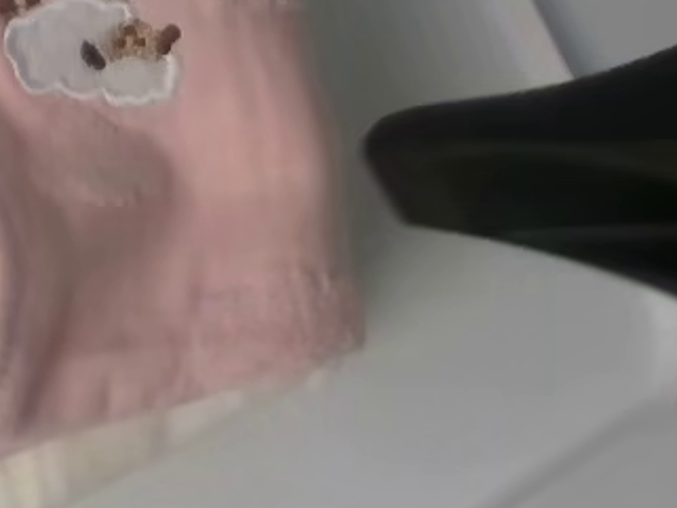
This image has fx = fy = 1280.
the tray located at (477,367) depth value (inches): 16.1
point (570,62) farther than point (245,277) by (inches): 5.0
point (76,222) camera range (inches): 11.7
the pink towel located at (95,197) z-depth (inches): 11.8
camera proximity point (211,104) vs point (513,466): point (211,104)
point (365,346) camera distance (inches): 15.7
